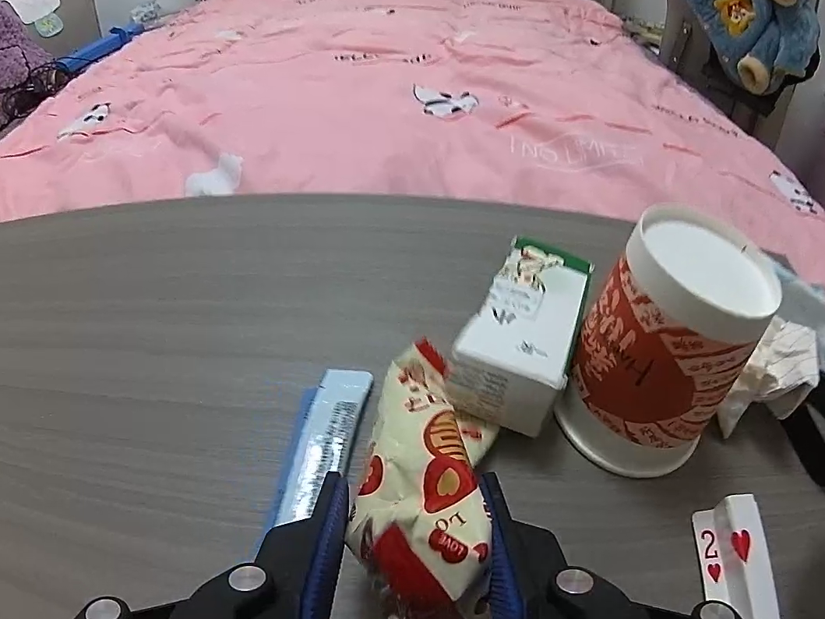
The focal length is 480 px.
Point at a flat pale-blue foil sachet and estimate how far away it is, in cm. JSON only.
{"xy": [322, 449], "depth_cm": 16.6}
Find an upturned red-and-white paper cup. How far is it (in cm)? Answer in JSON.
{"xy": [672, 348], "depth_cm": 12.4}
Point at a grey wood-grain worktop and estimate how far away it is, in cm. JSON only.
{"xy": [57, 394], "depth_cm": 18.0}
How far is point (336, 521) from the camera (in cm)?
10.2
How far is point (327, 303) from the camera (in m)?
0.213
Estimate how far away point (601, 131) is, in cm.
43.2
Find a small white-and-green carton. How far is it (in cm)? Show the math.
Position in the image: (524, 340)
Edges: (473, 315), (571, 355)
Size in the image = sqrt((571 - 473)**2 + (355 - 315)**2) = 106 px
True size ~ 3.6 cm
Distance from the camera = focal length * true size / size in the image = 480 * 3.6 / 106 = 16.3 cm
